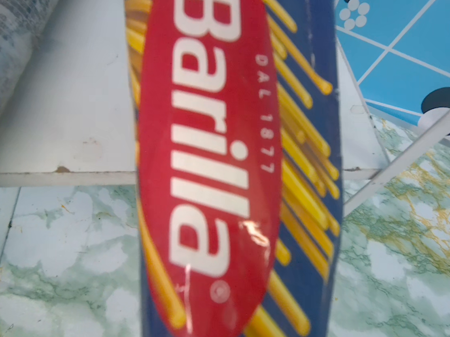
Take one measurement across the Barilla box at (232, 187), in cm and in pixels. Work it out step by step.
True span ≈ 5.0 cm
Edges: (138, 191), (341, 183)
Span in pixels = √((341 - 138)² + (191 - 183)²) = 203 px
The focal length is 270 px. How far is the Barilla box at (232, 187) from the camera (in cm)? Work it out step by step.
Distance from the camera = focal length · true span / span in pixels = 270 · 5.0 / 203 = 6.7 cm
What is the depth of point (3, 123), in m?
0.128
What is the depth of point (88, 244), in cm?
26.4
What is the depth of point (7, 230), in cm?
25.7
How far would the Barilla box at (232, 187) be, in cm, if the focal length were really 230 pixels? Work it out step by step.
Distance from the camera = focal length · true span / span in pixels = 230 · 5.0 / 203 = 5.7 cm
